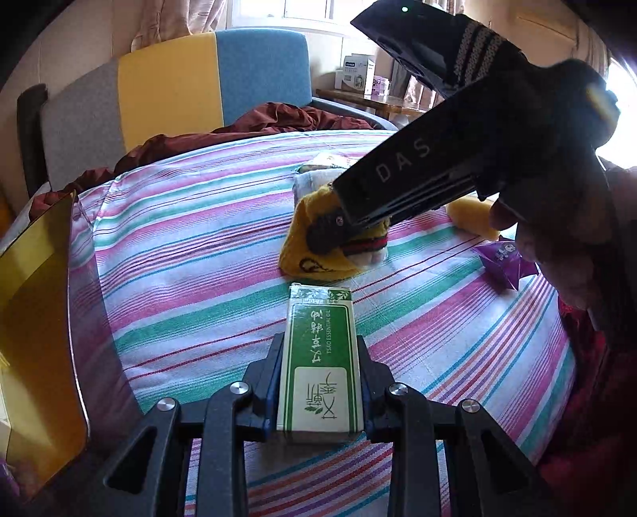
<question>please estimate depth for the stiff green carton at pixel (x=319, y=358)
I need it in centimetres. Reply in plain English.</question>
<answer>I'd say 9.0 centimetres.</answer>
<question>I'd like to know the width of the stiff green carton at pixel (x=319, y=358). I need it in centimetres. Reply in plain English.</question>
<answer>Probably around 2.9 centimetres.</answer>
